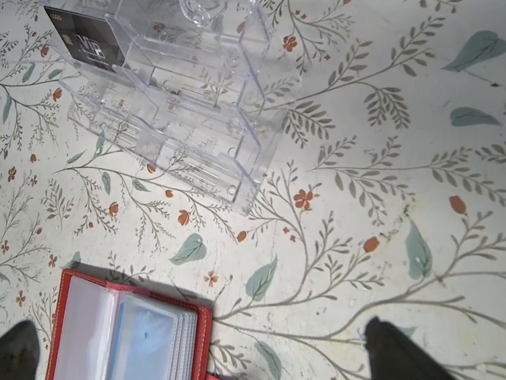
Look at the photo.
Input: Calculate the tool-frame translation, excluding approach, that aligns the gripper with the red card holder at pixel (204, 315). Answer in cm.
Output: To center the red card holder at pixel (204, 315) on the tool axis, the gripper moves 0.4 cm to the left and 11.8 cm down.
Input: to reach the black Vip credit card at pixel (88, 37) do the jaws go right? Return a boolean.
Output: false
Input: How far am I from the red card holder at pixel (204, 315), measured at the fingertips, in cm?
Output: Close to 15.8 cm.
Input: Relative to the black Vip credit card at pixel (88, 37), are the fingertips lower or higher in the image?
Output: In the image, the fingertips appear lower than the black Vip credit card at pixel (88, 37).
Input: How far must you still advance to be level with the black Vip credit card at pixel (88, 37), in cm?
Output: The black Vip credit card at pixel (88, 37): 21.0 cm.
